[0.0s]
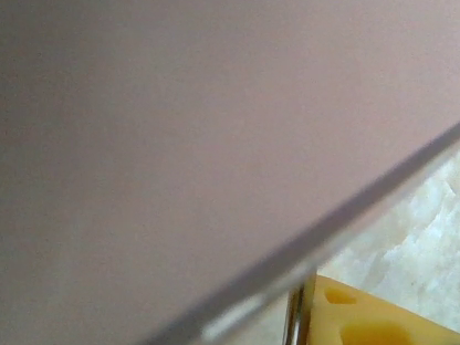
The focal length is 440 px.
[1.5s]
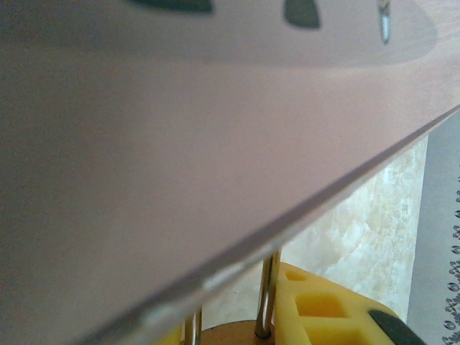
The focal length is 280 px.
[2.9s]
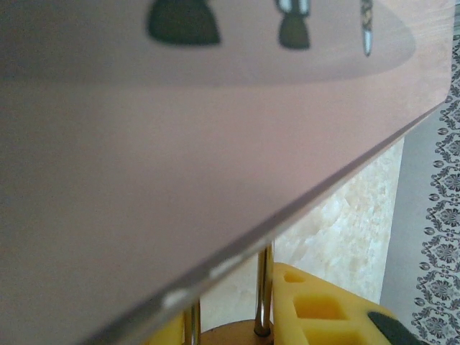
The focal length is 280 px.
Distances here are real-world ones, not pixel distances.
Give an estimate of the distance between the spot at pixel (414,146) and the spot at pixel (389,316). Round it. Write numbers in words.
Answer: Twenty-two inches.
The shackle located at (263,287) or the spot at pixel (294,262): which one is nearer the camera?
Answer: The shackle located at (263,287).
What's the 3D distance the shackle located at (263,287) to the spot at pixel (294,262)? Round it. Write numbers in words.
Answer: Six inches.
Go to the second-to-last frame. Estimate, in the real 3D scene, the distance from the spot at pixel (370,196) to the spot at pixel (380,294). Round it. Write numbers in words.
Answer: Five inches.
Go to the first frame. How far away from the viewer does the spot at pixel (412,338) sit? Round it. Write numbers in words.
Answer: Three inches.
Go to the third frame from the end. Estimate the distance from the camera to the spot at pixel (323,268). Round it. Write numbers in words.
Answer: Seven inches.
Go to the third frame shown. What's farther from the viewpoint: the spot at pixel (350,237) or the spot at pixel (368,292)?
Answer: The spot at pixel (368,292).
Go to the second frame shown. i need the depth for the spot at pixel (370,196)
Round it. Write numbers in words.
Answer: Eleven inches.
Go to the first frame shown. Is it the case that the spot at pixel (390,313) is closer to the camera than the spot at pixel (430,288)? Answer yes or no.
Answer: Yes.
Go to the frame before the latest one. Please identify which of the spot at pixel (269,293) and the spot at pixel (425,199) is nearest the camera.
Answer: The spot at pixel (269,293).
